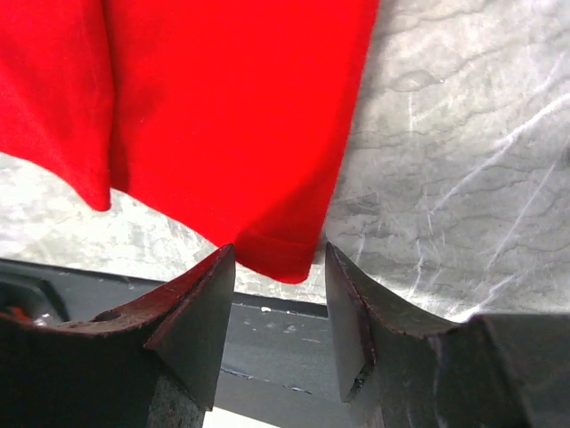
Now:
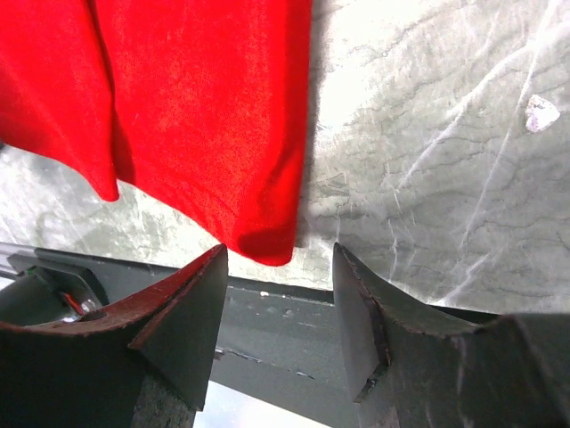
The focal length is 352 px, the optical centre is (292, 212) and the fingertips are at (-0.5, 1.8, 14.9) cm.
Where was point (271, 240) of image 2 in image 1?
[287, 254]
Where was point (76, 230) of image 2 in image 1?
[35, 237]
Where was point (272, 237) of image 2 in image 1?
[289, 251]
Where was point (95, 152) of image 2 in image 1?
[88, 158]
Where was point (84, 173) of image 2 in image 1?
[68, 178]
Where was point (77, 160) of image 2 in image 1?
[63, 165]
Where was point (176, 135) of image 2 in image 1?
[190, 144]
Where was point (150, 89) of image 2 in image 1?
[165, 93]
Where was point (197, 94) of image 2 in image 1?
[224, 102]
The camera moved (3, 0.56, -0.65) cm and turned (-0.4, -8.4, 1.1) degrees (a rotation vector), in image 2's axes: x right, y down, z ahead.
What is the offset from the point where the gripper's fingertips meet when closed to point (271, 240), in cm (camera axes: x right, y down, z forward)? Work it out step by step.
Match in image 1: (287, 254)
Lens distortion: small
With the camera's turn undone = (287, 254) rotated by (0.4, 8.4, -1.1) degrees = (340, 251)
Parallax in x = 340 - 271 = 69 px
Pixels from centre = 340 - 292 = 48 px
Depth = (focal length * move right - pixels from centre * move ahead) / parallax = (352 * 3 - 48 * (-0.65)) / 69 = (1056 - (-31.2)) / 69 = 1087.2 / 69 = 15.8 cm
Right of the camera = (x - centre x) * depth / focal length = (271 - 292) * 15.8 / 352 = -0.9 cm
Down from the camera = (y - centre y) * depth / focal length = (240 - 212) * 15.8 / 352 = 1.3 cm
From the fingertips = (right, down, depth) - fingertips = (-0.9, 1.3, 15.8) - (-0.5, 1.8, 14.9) = (-0.4, -0.5, 0.9) cm
Would closing now pinch that exact spot? maybe
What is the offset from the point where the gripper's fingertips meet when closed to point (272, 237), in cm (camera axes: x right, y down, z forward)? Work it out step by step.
Match in image 1: (289, 251)
Lens distortion: small
With the camera's turn undone = (289, 251) rotated by (0.4, 8.4, -1.1) degrees = (342, 248)
Parallax in x = 342 - 272 = 70 px
Pixels from centre = 342 - 292 = 50 px
Depth = (focal length * move right - pixels from centre * move ahead) / parallax = (352 * 3 - 50 * (-0.65)) / 70 = (1056 - (-32.5)) / 70 = 1088.5 / 70 = 15.6 cm
Right of the camera = (x - centre x) * depth / focal length = (272 - 292) * 15.6 / 352 = -0.9 cm
Down from the camera = (y - centre y) * depth / focal length = (237 - 212) * 15.6 / 352 = 1.1 cm
From the fingertips = (right, down, depth) - fingertips = (-0.9, 1.1, 15.6) - (-0.5, 1.8, 14.9) = (-0.4, -0.7, 0.7) cm
Would closing now pinch that exact spot? maybe
